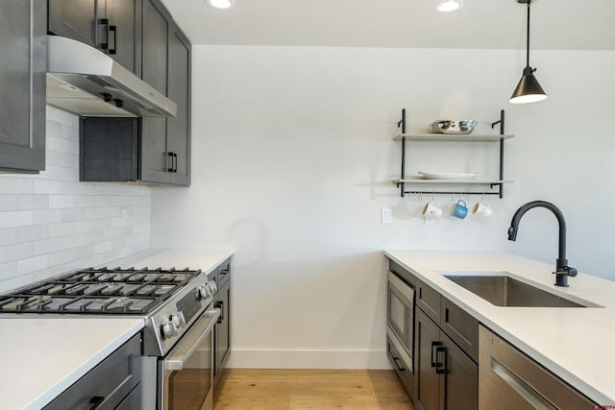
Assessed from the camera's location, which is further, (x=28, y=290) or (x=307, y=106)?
(x=307, y=106)

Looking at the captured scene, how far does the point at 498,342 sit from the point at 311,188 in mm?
1788

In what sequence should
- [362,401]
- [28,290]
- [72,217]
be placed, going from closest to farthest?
[28,290] → [72,217] → [362,401]

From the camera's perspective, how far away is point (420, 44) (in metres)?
2.67

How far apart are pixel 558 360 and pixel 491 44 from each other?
2.49 meters

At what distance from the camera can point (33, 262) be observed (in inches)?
63.3

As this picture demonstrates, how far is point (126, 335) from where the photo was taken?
105cm

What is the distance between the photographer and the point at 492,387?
3.85 ft

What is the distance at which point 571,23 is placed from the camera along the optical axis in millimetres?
2320

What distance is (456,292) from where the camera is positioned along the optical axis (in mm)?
1499

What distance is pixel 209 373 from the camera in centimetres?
177

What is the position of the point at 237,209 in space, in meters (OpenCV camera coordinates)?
(-0.53, 0.04, 2.74)

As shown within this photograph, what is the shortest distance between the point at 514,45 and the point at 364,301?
2.21 metres

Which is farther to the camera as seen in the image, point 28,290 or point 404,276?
point 404,276

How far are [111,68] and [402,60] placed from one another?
2.16 m

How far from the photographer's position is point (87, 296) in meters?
1.34

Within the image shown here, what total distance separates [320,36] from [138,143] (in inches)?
57.6

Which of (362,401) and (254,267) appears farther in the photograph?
(254,267)

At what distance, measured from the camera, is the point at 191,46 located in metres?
2.72

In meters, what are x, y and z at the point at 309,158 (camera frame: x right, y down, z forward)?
(0.02, -0.35, 2.74)

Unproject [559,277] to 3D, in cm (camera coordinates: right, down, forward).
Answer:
(113, 33, 161)

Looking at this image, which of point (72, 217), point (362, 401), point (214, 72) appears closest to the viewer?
point (72, 217)

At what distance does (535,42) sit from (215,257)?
274 centimetres
